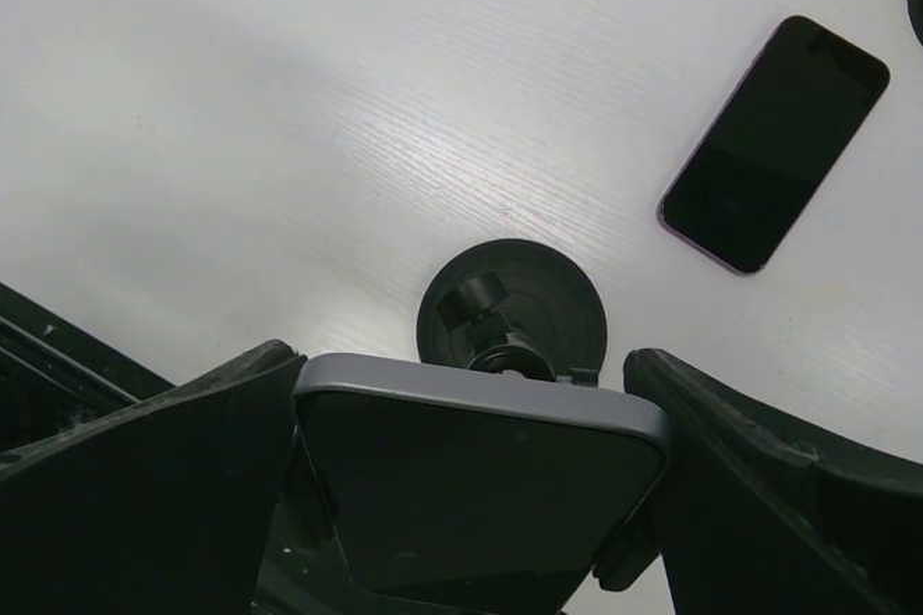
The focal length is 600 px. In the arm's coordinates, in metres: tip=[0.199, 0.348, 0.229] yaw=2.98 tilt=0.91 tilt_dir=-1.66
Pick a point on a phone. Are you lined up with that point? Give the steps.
Phone: pixel (810, 88)
Going straight down, the gripper lands at: (462, 351)
Offset right in the picture ~ 0.181 m
Offset up in the picture ~ 0.137 m
Picture right, in the arm's axes = (cos(yaw), sin(yaw)) = (cos(2.98), sin(2.98)) = (-0.987, 0.161)
Picture up, in the arm's axes = (-sin(yaw), cos(yaw)) = (-0.161, -0.987)
Move = offset right * picture right + offset up * picture up = 0.181 * (-0.987, 0.161) + 0.137 * (-0.161, -0.987) = (-0.201, -0.106) m
Goal = tip + move = (0.199, 0.348) + (-0.201, -0.106) = (-0.002, 0.242) m
Length of the move = sqrt((-0.201)**2 + (-0.106)**2) = 0.227 m
Lined up (within 0.02 m)? 0.227 >= 0.02, so no
